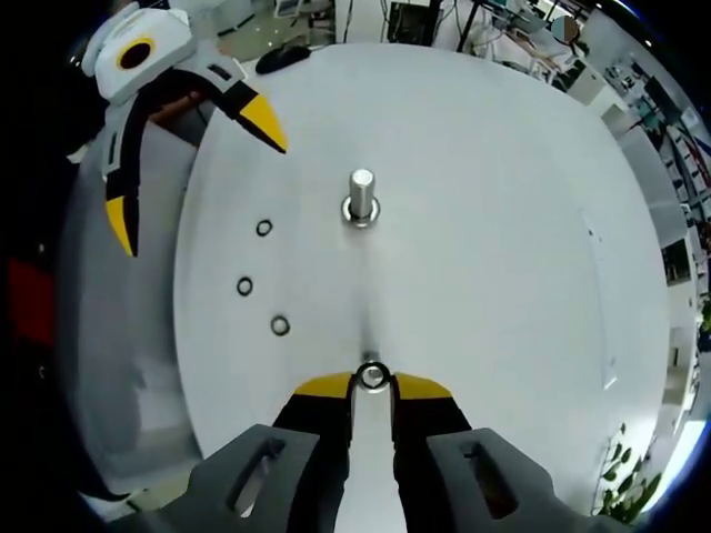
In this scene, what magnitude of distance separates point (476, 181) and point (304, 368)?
0.274m

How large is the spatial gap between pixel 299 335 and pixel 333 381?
120 millimetres

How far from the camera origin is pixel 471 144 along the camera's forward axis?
0.850 feet

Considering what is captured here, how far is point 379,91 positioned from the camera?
0.277m

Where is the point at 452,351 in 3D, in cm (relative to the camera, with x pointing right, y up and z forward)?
(8.3, -7.5, 20.2)

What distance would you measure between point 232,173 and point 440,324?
0.948ft

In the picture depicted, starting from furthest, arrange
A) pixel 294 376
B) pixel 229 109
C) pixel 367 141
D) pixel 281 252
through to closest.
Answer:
1. pixel 367 141
2. pixel 281 252
3. pixel 294 376
4. pixel 229 109

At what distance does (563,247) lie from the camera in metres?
0.233

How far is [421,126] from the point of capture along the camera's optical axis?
10.31 inches

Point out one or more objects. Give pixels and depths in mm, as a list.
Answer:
- small washer (373, 374): 125 mm

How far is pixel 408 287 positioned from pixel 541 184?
260 mm

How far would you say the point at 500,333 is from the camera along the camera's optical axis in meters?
0.207

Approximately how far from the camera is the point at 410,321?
0.208 m

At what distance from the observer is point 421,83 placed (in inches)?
11.36

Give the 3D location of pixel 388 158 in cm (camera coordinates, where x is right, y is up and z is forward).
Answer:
(2.7, 13.0, 24.6)

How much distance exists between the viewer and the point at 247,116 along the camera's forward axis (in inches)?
4.68

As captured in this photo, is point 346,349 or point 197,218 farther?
point 197,218

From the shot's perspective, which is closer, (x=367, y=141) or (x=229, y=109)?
(x=229, y=109)
